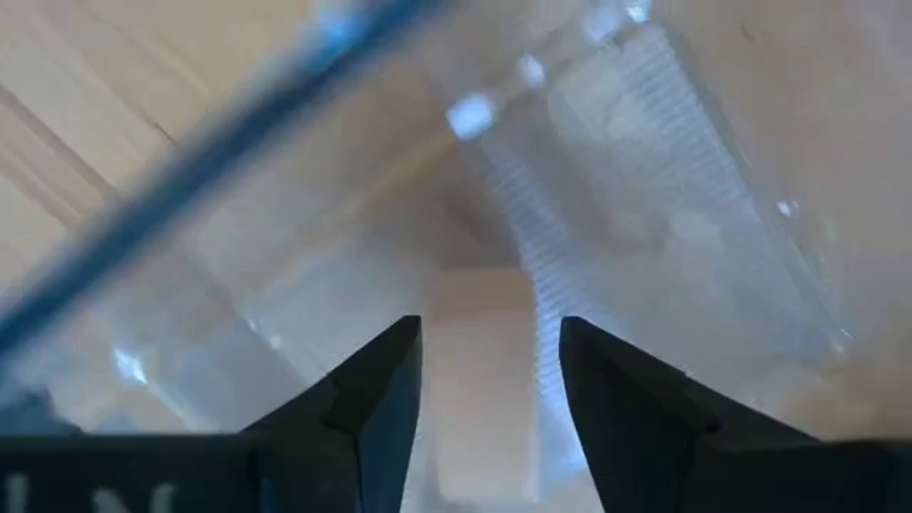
From the end effector fingertips to the pale tan block @ <479, 321> it is 0.007 m.
